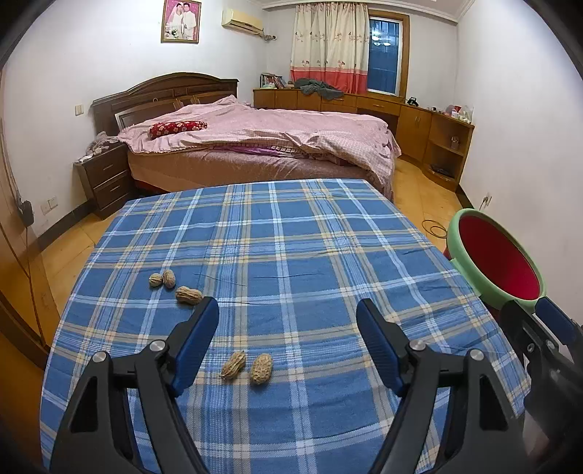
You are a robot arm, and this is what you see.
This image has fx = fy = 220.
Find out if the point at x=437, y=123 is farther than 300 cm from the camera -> no
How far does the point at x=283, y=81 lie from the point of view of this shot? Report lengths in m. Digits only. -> 3.090
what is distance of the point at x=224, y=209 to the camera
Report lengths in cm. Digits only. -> 37.9
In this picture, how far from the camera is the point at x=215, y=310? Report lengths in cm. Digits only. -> 10.9
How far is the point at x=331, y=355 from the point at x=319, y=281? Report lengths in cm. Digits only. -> 9.1
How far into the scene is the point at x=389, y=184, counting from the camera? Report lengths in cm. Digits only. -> 83.4
